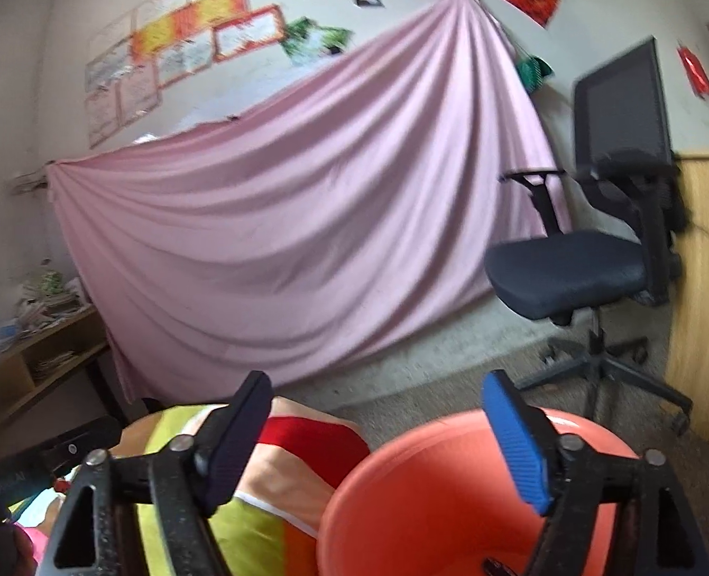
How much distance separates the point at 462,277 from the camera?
108.9 cm

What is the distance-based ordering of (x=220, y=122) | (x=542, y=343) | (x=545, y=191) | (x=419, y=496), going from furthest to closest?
(x=542, y=343), (x=220, y=122), (x=545, y=191), (x=419, y=496)

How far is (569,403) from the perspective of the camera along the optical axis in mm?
817

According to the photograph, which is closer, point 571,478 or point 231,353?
point 571,478

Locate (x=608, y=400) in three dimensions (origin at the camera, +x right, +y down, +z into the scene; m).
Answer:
(0.794, 0.355, 0.746)

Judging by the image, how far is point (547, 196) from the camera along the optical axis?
2.832 feet

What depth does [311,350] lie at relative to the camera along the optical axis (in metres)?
1.11

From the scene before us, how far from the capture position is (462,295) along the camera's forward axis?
1.11 metres

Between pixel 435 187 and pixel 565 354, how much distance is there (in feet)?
2.56

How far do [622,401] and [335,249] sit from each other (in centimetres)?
107.8

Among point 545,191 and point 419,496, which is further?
point 545,191

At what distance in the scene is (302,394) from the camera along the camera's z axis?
4.060ft

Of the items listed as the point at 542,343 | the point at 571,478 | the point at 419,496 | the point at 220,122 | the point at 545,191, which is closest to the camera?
the point at 571,478

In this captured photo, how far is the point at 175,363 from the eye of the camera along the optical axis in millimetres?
1066

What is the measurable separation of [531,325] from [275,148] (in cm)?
121.7

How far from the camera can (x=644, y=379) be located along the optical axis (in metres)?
0.58

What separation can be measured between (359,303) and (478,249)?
0.45 metres

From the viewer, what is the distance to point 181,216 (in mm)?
1008

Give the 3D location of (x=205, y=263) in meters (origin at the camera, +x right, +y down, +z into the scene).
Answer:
(-0.512, -0.085, 1.032)

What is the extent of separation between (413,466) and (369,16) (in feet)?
4.61

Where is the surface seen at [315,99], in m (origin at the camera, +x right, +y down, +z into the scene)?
(-0.141, -0.642, 0.972)

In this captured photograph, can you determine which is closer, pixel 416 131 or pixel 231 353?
pixel 416 131

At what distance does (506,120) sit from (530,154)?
158 mm
